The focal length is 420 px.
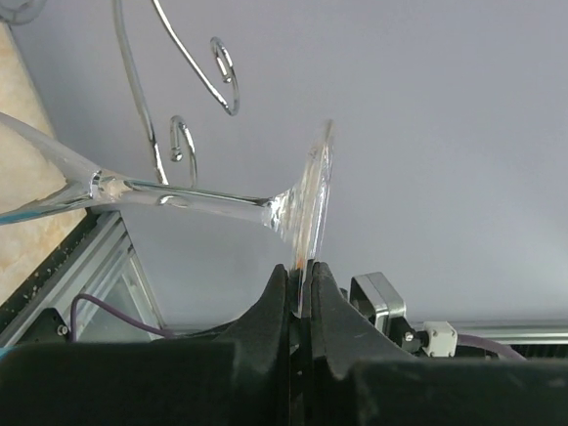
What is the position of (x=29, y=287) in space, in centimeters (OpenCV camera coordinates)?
(-32.4, 9.5, 55.0)

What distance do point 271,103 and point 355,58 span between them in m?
0.13

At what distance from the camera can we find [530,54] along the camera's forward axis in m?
0.52

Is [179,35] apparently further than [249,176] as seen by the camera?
No

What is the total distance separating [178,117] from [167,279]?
34.3 cm

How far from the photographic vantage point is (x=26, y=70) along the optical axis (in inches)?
22.46

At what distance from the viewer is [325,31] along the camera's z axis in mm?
542

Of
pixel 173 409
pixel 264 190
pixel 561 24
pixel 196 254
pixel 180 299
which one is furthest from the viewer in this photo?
pixel 180 299

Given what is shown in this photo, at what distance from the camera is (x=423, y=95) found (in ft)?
1.85

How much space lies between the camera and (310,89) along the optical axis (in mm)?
583

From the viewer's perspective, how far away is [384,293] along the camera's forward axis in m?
0.28

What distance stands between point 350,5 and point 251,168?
0.892ft

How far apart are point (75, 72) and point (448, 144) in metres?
0.54

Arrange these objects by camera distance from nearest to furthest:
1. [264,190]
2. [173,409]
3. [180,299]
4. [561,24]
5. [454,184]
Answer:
[173,409], [561,24], [454,184], [264,190], [180,299]

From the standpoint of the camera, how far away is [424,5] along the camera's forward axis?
0.51 meters

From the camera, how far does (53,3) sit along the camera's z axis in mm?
569

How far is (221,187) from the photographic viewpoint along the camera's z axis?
0.69 metres

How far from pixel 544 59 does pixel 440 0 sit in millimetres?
155

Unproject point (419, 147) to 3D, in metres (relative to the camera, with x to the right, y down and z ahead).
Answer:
(0.197, -0.096, 0.604)

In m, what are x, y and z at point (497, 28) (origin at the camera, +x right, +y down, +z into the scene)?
(0.264, -0.228, 0.509)

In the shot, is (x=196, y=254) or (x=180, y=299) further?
(x=180, y=299)

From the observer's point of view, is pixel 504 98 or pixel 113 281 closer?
pixel 504 98

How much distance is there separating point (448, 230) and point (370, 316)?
0.46 m
